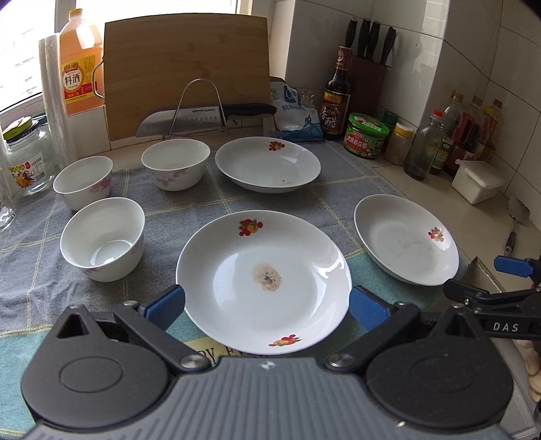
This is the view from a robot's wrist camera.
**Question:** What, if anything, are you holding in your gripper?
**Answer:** Nothing is clearly held; your open, blue-tipped fingers are at the near edge of a large white plate.

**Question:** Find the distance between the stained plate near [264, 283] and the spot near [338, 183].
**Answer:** Approximately 10.4 inches

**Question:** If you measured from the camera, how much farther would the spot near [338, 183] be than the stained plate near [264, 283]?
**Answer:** Approximately 7.0 inches

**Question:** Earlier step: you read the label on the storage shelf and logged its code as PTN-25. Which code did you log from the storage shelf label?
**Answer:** The code I logged was PTN-25.

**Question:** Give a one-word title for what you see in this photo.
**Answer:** Tableware

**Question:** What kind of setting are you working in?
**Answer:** A kitchen counter

